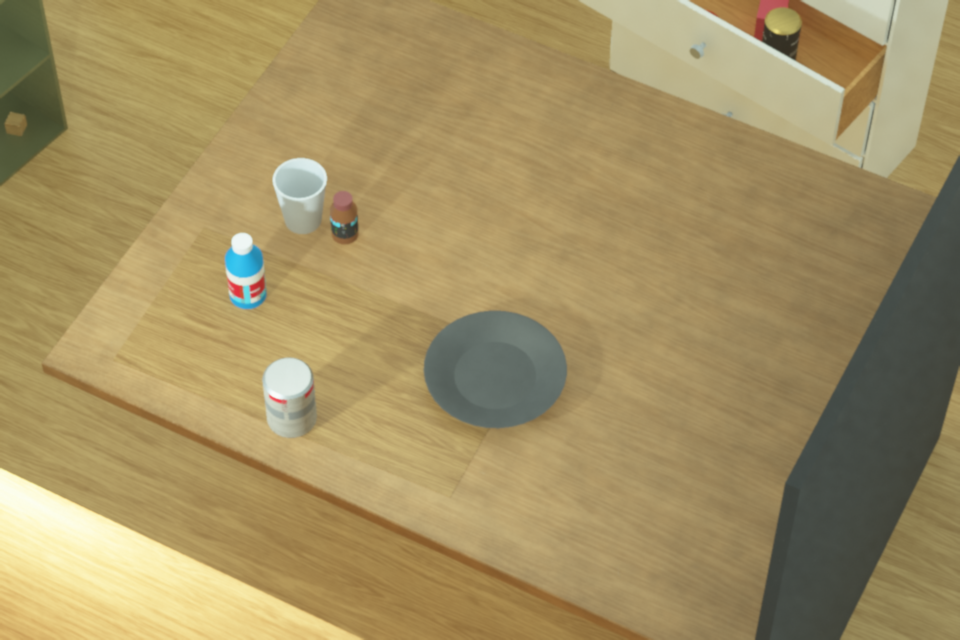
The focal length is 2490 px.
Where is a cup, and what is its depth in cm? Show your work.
Position in the image: (301, 194)
Opposite edges: (299, 159), (299, 233)
Size in pixels = 233 - 159 = 74 px
Physical size ~ 11.6 cm
Distance from the camera = focal length * physical size / size in pixels = 2490 * 11.6 / 74 = 390.3 cm
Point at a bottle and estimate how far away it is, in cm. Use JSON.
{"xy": [344, 218], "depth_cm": 384.7}
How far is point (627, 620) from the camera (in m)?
3.508
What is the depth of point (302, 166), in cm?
387.8
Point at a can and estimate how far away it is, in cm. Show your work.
Position in the image: (290, 397)
Opposite edges: (265, 400), (314, 395)
Size in pixels = sqrt((314 - 265)**2 + (400 - 395)**2) = 49 px
Physical size ~ 7.1 cm
Distance from the camera = focal length * physical size / size in pixels = 2490 * 7.1 / 49 = 360.8 cm
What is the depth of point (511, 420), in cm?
368.4
